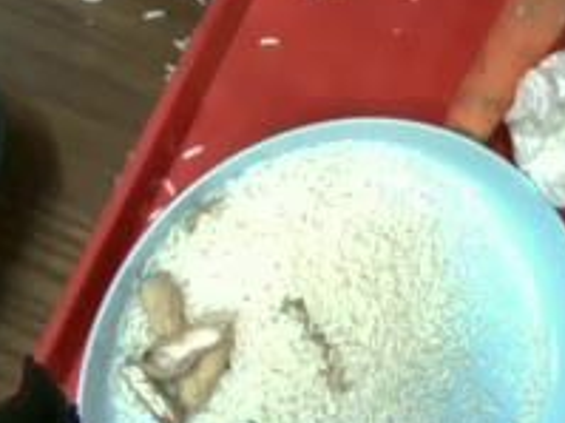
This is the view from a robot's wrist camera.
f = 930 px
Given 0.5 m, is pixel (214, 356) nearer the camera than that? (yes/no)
Yes.
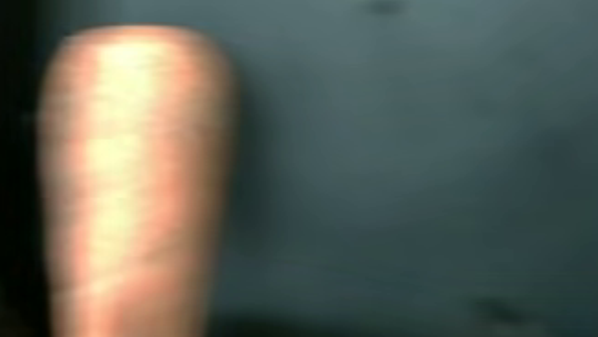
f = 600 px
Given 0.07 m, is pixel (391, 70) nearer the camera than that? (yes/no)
No.
